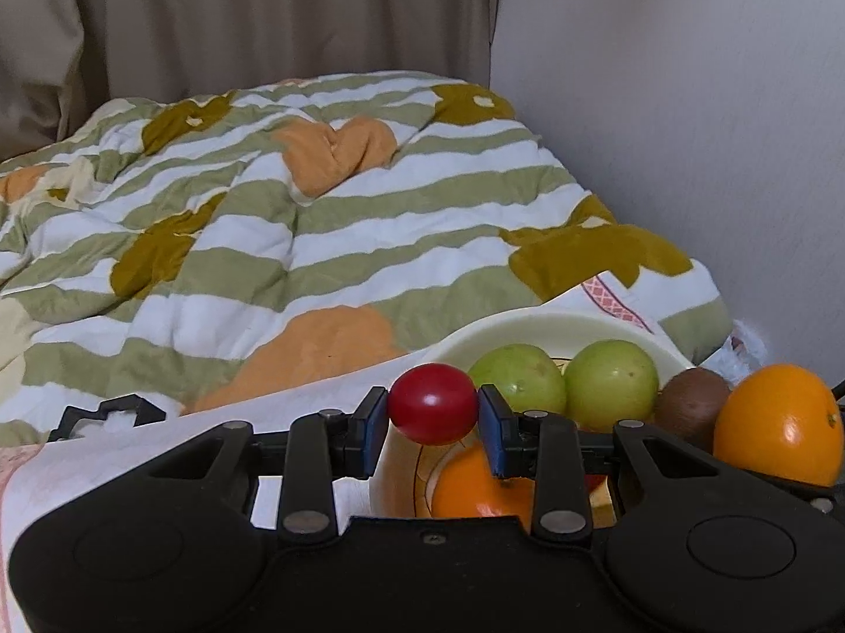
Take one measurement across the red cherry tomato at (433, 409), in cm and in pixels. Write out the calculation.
True size ~ 2.9 cm
Opposite edges: (433, 363), (433, 446)
Apparent size = 446 - 363 = 83 px
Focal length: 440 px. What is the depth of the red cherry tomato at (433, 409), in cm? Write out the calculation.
Depth = focal length * true size / apparent size = 440 * 2.9 / 83 = 15.4 cm
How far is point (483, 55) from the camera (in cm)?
112.1
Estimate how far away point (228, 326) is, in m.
0.46
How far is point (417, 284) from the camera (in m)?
0.50
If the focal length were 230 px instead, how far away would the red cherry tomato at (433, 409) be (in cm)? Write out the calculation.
Depth = focal length * true size / apparent size = 230 * 2.9 / 83 = 8.0 cm
